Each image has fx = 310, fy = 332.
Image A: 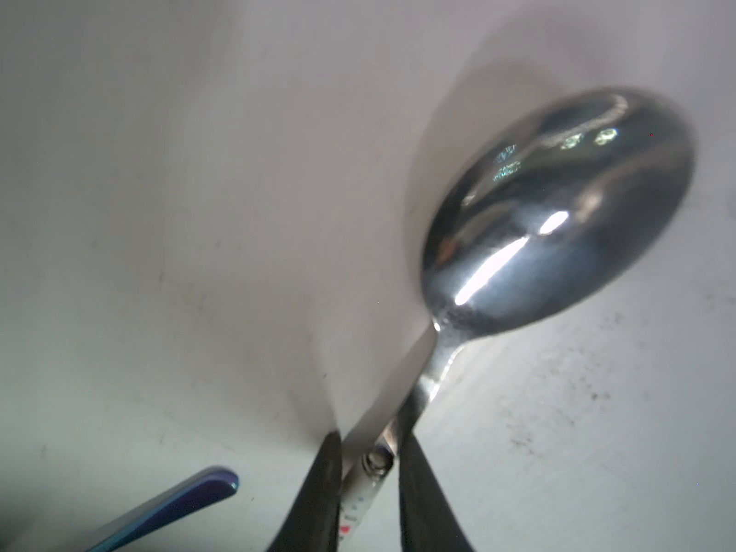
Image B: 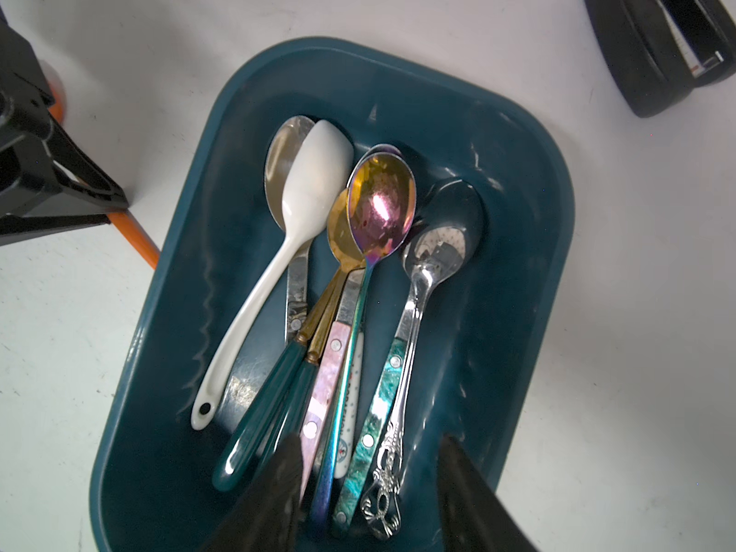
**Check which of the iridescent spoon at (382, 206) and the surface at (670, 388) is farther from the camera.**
The surface at (670, 388)

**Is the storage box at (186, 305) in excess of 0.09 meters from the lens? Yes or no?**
Yes

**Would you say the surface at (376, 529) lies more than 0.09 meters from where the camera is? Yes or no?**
Yes

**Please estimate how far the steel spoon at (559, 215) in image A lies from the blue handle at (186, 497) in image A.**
0.135 meters

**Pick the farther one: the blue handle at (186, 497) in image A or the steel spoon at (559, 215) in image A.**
The blue handle

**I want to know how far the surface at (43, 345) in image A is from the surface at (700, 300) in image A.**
0.155 meters

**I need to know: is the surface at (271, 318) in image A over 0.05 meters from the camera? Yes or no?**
Yes

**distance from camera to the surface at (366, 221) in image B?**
0.174 meters

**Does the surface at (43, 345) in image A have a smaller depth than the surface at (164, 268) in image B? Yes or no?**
Yes

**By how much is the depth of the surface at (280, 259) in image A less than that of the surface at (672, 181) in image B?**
0.140 meters

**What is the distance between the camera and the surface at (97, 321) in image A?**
0.074 meters

